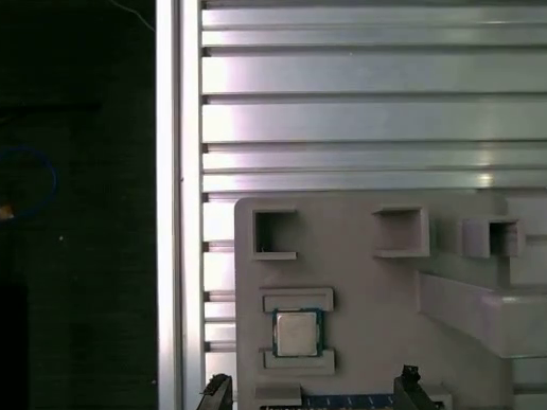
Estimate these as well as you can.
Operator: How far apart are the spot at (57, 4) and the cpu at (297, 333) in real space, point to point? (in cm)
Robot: 133.3
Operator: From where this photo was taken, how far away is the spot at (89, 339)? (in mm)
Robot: 1175
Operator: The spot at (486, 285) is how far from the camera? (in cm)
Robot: 32.6
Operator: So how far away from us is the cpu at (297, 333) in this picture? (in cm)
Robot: 31.2
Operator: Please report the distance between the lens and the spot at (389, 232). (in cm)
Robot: 32.9
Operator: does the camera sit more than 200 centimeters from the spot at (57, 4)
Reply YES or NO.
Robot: NO
